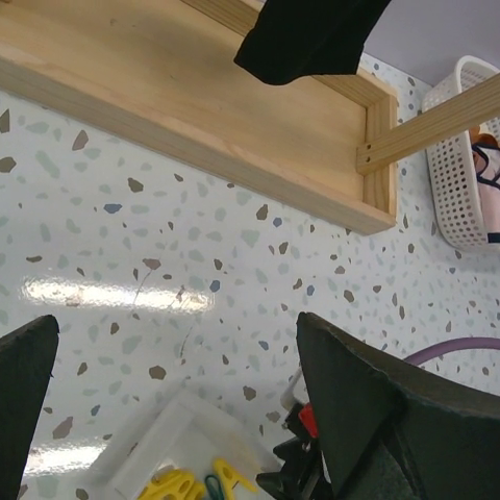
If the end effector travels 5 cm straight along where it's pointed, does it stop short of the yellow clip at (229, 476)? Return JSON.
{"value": false}

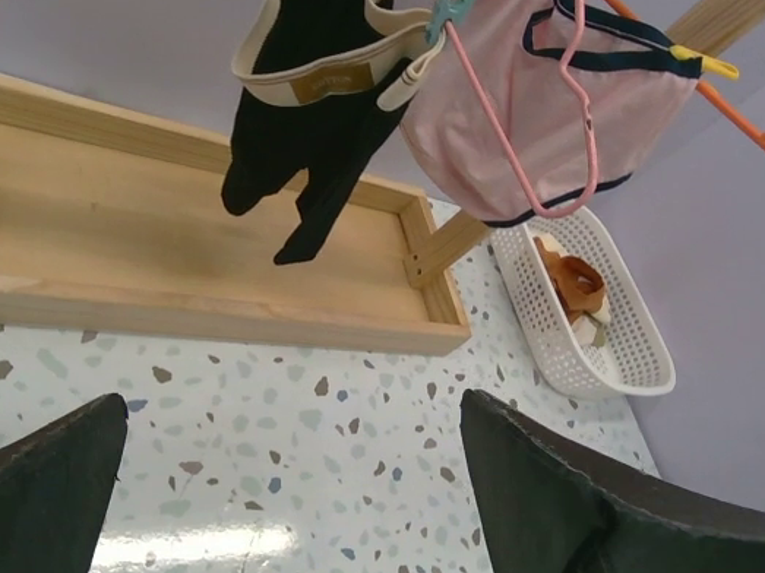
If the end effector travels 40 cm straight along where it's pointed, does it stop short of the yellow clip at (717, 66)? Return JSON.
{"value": false}

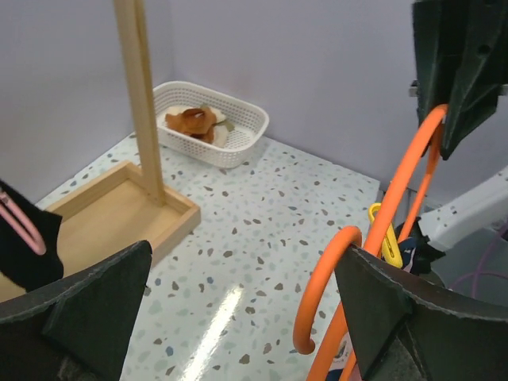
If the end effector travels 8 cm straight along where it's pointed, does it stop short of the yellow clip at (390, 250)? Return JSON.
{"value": false}

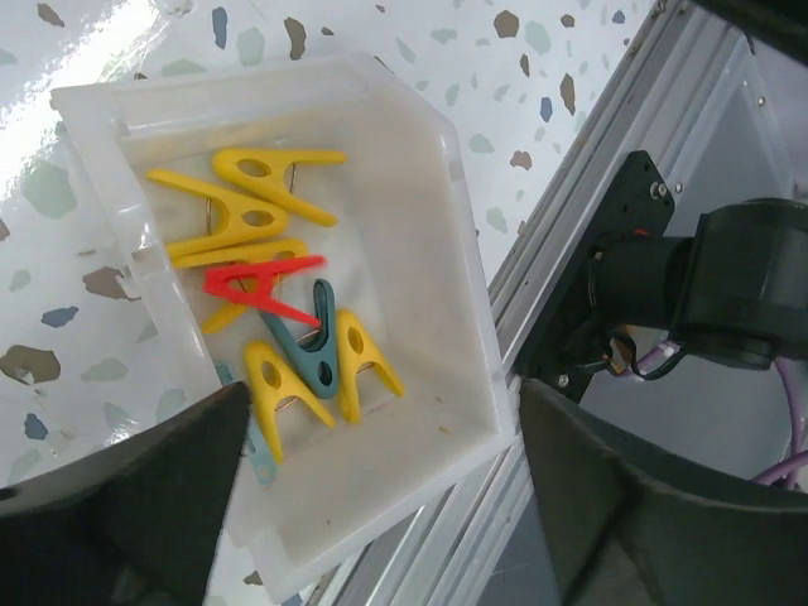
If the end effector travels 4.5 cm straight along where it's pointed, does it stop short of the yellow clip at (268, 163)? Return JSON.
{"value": true}

